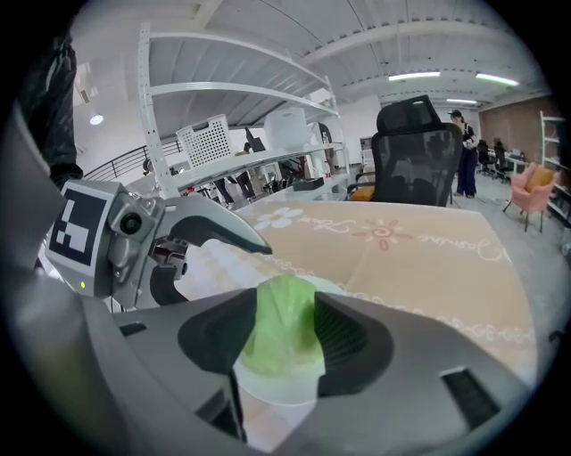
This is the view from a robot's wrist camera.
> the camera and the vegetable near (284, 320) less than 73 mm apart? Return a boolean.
false
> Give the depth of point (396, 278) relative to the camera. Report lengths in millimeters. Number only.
146
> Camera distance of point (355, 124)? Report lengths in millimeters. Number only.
3965
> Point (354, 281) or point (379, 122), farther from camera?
point (379, 122)
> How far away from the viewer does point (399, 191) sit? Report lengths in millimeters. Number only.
594
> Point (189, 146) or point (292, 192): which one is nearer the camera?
point (189, 146)
